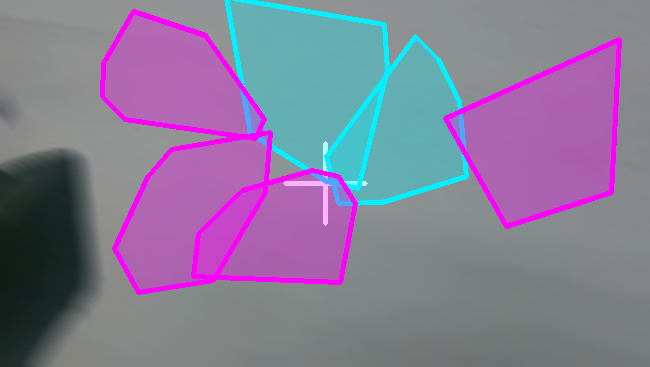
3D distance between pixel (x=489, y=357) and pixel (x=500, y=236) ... 3.8 centimeters
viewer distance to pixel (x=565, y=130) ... 20.3 centimeters
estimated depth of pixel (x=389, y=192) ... 19.5 centimeters
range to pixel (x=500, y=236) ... 18.2 centimeters
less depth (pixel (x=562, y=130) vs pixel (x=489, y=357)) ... pixel (x=489, y=357)
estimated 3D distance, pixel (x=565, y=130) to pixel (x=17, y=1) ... 25.9 centimeters
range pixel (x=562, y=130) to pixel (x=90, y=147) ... 17.1 centimeters
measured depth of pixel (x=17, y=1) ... 28.0 centimeters
